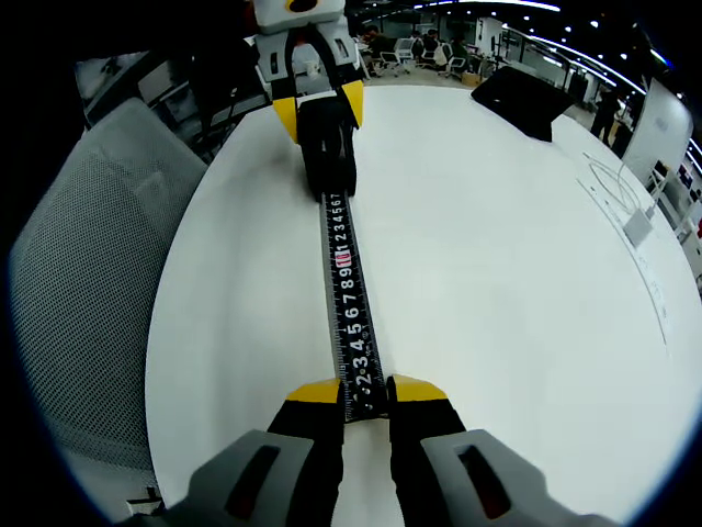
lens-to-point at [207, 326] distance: 15.0 centimetres
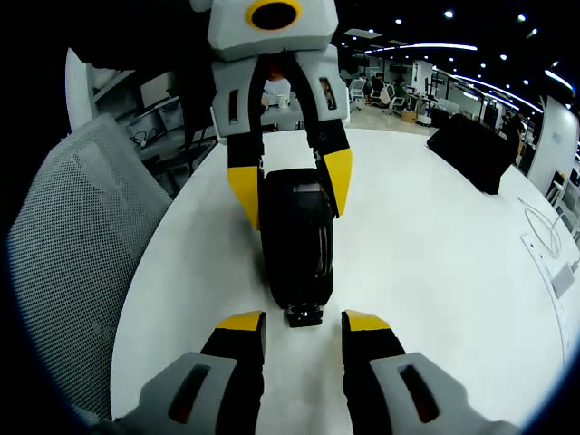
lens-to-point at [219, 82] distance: 9.8 centimetres
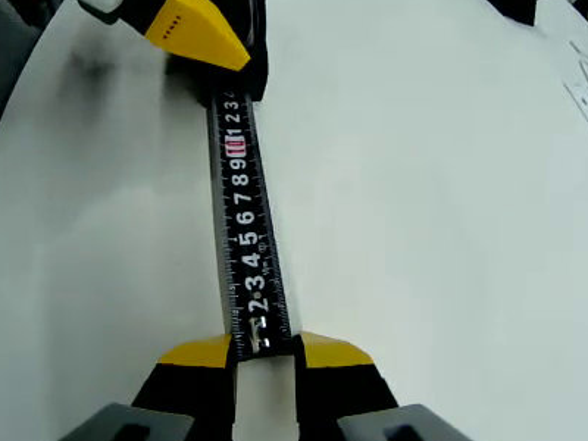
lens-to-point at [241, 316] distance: 12.0 centimetres
